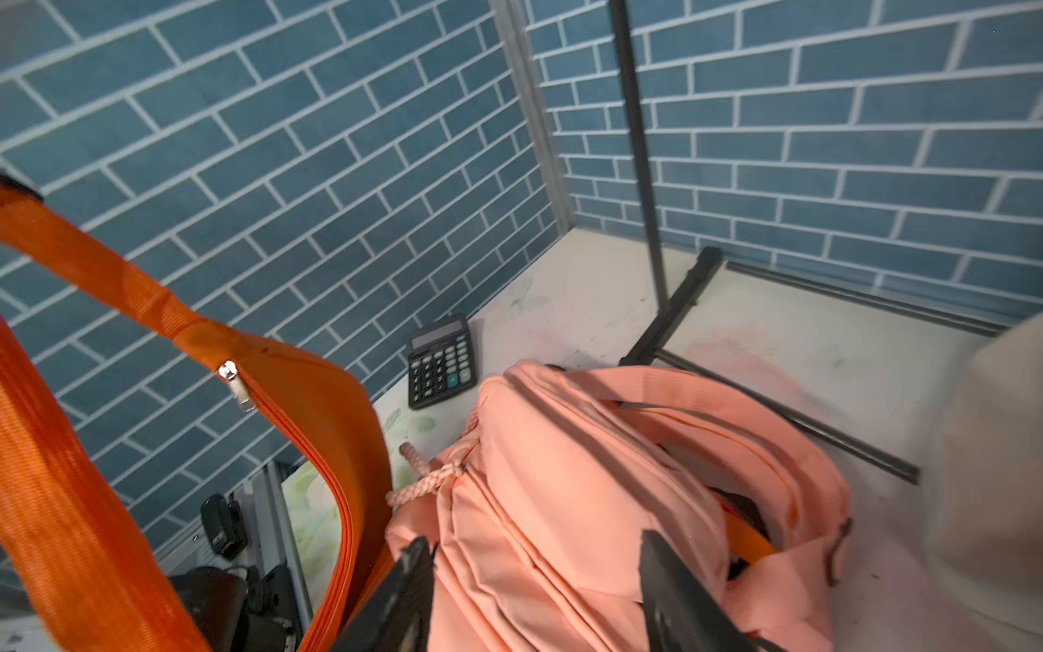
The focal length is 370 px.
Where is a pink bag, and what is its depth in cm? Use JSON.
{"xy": [570, 469], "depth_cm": 27.2}
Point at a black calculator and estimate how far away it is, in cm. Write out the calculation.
Position in the image: (443, 368)
Edge pixels: (409, 369), (474, 352)
Size in pixels = √((474 - 409)² + (369 - 352)²) = 67 px
True size ≈ 11.7 cm
Depth = focal length · true size / size in pixels = 370 · 11.7 / 67 = 64.6 cm
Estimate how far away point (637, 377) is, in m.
0.40
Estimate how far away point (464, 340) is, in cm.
62.4
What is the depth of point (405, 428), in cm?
56.8
